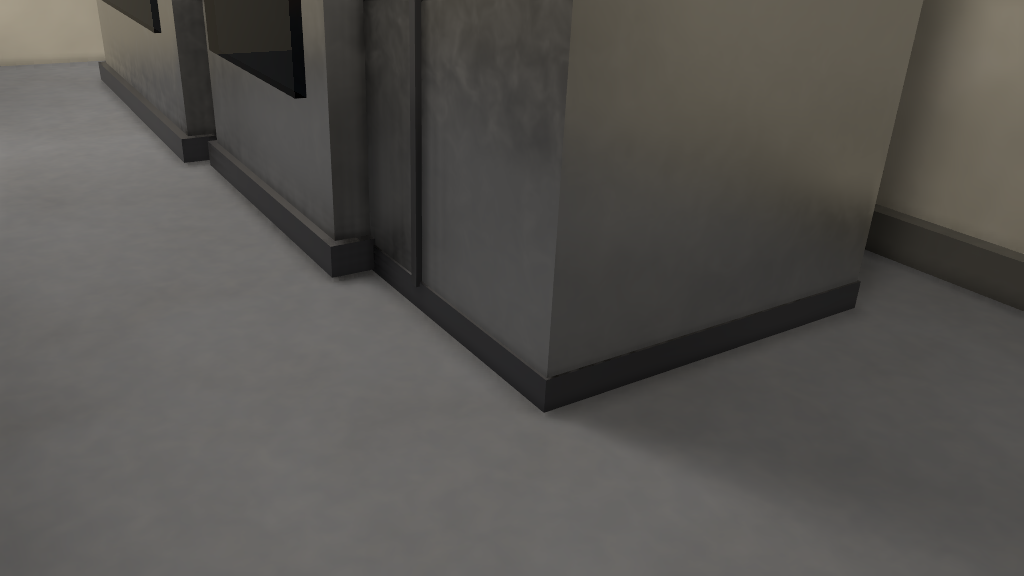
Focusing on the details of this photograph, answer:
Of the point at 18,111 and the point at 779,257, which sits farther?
the point at 18,111

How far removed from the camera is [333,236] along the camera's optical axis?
1757mm

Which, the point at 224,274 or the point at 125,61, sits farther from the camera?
the point at 125,61

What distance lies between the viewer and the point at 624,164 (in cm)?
123.8

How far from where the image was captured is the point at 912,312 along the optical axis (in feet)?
5.69

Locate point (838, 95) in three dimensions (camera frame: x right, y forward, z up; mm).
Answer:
(565, 1457, 333)

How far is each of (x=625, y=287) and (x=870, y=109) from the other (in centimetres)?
59.8

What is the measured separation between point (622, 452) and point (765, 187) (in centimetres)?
53.2

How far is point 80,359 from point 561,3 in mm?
989

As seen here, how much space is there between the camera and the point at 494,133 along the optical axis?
130.2cm

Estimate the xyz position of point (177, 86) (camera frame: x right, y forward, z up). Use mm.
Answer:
(-963, 2424, 580)

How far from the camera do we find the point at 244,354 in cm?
146.2

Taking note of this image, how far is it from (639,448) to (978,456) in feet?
1.70

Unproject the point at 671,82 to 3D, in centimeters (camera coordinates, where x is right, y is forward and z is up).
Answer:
(23.3, 122.9, 30.0)

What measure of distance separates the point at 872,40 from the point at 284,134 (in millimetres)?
1216

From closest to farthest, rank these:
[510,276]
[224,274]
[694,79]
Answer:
[694,79], [510,276], [224,274]

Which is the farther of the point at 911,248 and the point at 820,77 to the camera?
the point at 911,248

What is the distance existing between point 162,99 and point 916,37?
2.14 m

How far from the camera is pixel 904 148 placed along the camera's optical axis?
79.23 inches

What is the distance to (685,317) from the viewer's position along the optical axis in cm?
145.2

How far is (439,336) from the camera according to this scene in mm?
1552

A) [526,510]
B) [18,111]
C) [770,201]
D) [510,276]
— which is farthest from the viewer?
[18,111]

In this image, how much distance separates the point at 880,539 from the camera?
3.602ft
